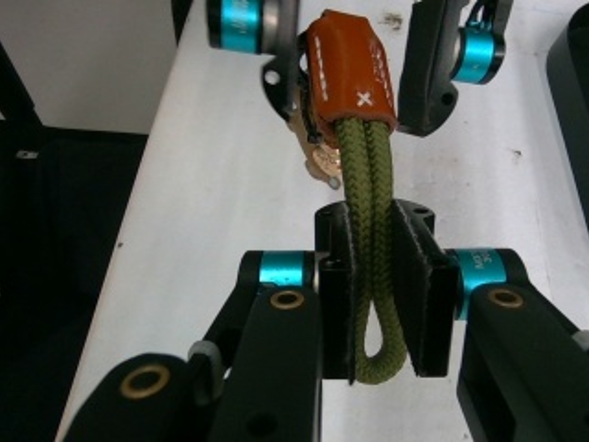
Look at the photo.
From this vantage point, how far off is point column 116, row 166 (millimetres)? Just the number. 436
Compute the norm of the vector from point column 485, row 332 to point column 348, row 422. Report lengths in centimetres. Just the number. 16.2
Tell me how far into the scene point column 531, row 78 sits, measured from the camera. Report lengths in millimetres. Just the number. 314
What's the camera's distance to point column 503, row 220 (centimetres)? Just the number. 25.4
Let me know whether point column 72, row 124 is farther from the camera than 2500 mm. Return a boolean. false
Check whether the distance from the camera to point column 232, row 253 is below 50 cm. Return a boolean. true
